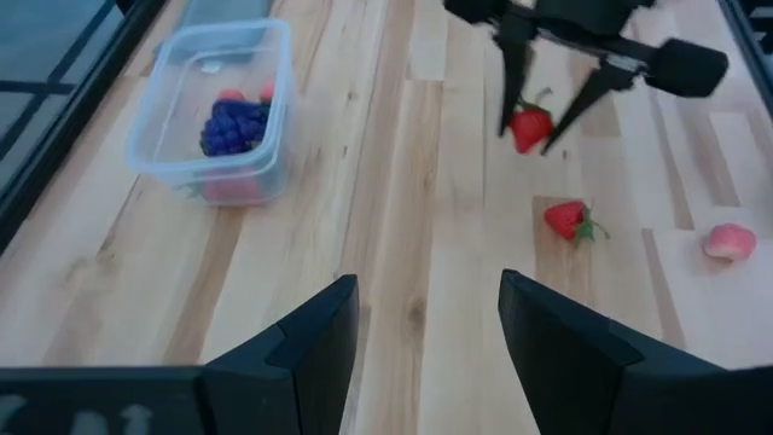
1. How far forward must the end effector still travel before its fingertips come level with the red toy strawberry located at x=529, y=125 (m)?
0.223 m
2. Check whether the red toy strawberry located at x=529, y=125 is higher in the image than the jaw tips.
yes
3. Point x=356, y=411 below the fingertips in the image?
yes
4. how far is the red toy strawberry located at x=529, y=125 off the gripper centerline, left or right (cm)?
right by 10.0 cm
